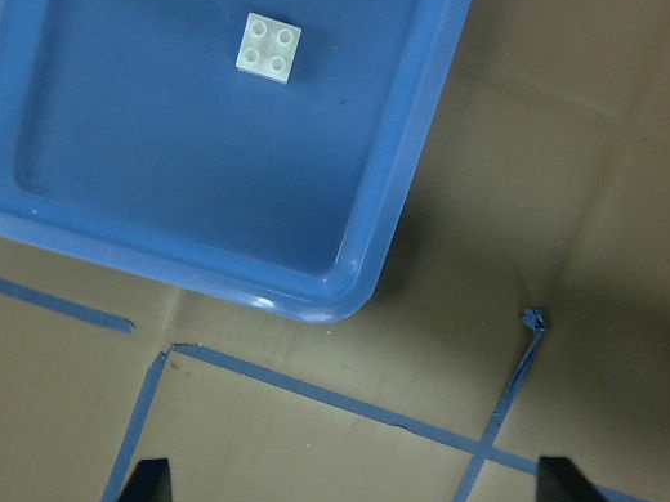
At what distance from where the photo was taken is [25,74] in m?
0.357

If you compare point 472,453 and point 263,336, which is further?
point 472,453

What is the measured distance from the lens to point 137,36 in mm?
362

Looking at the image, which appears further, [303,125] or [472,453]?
[472,453]

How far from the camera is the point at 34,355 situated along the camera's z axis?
396 millimetres

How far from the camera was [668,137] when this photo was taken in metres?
0.402

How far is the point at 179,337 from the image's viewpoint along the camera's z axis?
40.3cm

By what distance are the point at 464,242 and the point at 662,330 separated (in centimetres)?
15.8

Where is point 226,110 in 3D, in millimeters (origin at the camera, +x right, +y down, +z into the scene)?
(-69, -89, 375)

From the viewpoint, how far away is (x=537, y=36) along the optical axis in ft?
1.255

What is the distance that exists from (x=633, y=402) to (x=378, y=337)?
0.193 m

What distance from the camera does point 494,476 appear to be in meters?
0.442

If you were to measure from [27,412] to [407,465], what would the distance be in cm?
27.0

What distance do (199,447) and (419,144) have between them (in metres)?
0.257

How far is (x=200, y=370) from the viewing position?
16.07 inches

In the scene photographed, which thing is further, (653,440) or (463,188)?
(653,440)

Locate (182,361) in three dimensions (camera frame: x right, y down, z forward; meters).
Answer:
(-0.105, 0.076, 0.406)

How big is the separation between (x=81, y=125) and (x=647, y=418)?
17.34 inches

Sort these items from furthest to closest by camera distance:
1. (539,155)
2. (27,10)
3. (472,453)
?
1. (472,453)
2. (539,155)
3. (27,10)

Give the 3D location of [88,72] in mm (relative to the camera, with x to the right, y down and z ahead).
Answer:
(-152, -110, 363)

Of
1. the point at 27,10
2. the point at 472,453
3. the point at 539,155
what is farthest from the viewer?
the point at 472,453

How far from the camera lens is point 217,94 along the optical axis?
1.223 feet

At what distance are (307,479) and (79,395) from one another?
171 millimetres
